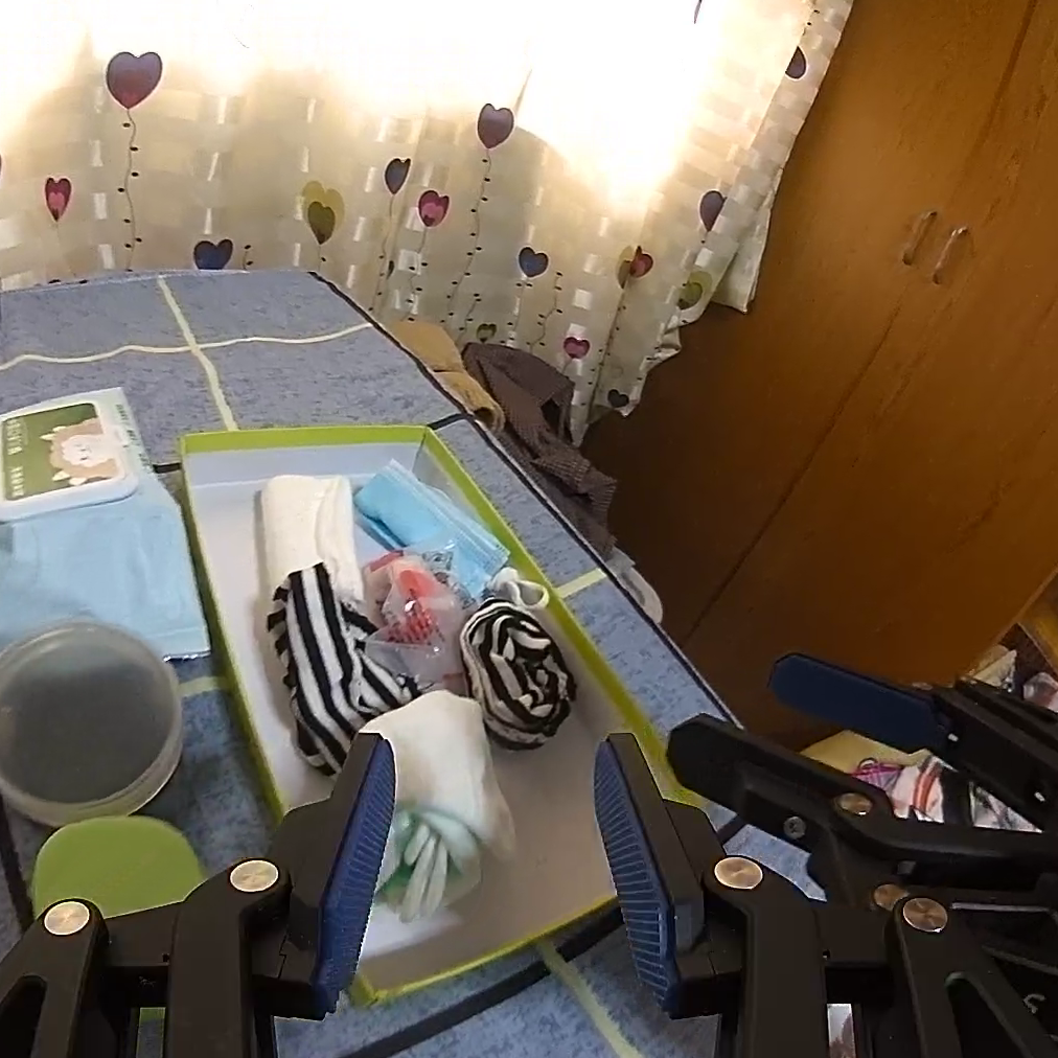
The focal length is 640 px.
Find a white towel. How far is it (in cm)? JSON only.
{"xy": [307, 525], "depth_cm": 29.8}
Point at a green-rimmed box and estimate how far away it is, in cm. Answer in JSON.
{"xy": [552, 828], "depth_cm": 24.9}
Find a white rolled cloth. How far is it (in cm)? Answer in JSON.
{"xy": [446, 778], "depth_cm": 19.5}
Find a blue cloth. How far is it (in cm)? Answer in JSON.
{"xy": [95, 577], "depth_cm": 20.1}
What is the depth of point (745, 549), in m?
1.015
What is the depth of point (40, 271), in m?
0.457
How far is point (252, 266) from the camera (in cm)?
63.4
